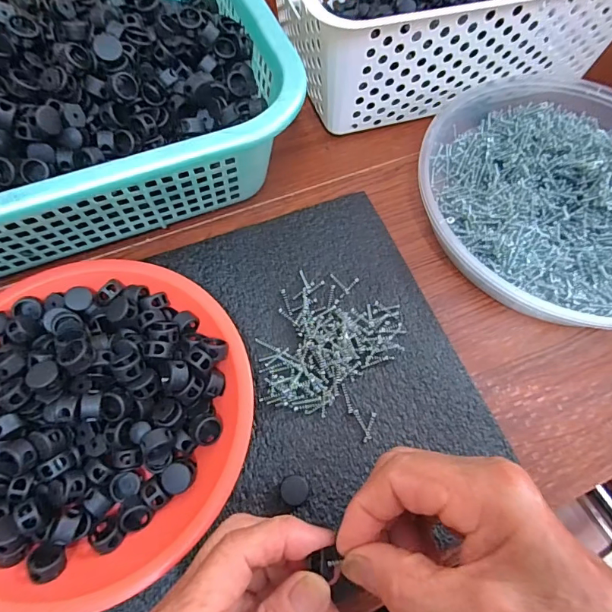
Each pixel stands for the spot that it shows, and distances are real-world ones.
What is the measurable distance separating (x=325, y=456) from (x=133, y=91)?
0.27m

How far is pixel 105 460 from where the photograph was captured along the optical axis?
0.24 meters

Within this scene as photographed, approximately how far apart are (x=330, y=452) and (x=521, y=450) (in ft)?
0.41

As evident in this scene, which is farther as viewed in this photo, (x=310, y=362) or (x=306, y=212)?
(x=306, y=212)

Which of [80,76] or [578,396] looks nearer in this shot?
[80,76]

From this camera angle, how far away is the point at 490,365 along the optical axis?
30.1cm

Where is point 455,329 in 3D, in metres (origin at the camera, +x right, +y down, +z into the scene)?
(0.110, 0.017, 0.312)

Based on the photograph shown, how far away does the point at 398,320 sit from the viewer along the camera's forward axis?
0.30 m

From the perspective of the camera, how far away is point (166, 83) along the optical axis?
0.960ft

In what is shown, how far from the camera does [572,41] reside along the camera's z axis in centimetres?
35.1

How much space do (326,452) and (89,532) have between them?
0.455 feet

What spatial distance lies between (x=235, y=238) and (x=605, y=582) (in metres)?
0.28

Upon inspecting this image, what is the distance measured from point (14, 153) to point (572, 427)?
15.80 inches

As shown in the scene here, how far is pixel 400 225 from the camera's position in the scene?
0.35 m

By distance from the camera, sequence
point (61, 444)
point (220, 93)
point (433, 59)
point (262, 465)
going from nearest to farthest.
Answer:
1. point (61, 444)
2. point (262, 465)
3. point (220, 93)
4. point (433, 59)

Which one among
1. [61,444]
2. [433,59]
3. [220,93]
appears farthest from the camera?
[433,59]

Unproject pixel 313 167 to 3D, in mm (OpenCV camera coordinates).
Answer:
(7, -124, 373)

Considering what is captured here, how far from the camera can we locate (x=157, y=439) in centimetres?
24.0

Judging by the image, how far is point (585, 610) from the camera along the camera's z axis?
0.14 metres

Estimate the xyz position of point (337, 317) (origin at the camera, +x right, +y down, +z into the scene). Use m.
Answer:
(0.022, 0.007, 0.297)

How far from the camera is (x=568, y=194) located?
33.5cm

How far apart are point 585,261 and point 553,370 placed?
8.9 cm

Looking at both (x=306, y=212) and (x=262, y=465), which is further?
(x=306, y=212)
